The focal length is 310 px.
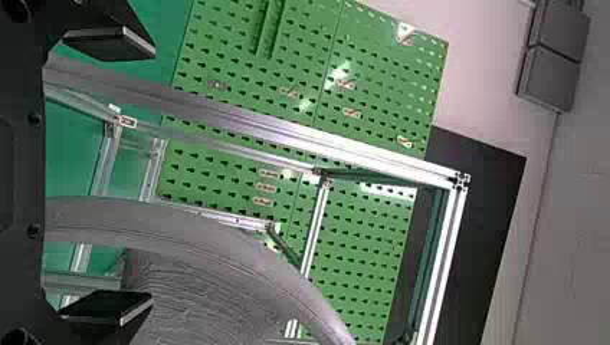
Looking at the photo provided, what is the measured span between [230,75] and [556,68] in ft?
5.369

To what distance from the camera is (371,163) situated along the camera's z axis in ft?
0.944

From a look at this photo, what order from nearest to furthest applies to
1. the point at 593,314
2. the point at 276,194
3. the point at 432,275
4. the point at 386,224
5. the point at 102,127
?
the point at 432,275
the point at 102,127
the point at 276,194
the point at 386,224
the point at 593,314

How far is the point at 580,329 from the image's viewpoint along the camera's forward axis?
139.3cm

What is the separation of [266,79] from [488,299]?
4.762 ft

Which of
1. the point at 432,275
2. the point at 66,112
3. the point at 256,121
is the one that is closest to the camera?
the point at 256,121

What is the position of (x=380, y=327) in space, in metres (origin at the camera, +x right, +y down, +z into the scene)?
(0.310, 0.619, 1.253)

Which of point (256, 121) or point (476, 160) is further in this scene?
point (476, 160)

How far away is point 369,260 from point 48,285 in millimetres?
1060

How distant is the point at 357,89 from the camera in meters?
1.197

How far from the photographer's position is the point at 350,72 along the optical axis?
1188mm

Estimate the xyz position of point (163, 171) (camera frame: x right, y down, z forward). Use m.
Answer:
(-0.457, -0.010, 1.005)

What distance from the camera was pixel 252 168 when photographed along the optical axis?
42.93 inches

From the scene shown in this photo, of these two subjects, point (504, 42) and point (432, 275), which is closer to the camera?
point (432, 275)

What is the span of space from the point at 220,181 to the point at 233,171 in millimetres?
55

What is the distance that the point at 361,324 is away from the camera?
1.227 m

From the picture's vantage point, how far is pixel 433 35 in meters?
1.415

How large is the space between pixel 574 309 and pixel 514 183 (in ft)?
2.062

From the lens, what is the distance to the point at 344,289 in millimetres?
1201

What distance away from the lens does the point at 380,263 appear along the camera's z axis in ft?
4.083

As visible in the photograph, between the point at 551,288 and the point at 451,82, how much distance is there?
1130 mm

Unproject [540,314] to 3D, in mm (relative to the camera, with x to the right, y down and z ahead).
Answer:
(1177, 695, 1533)

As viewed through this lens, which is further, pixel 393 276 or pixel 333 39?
pixel 393 276
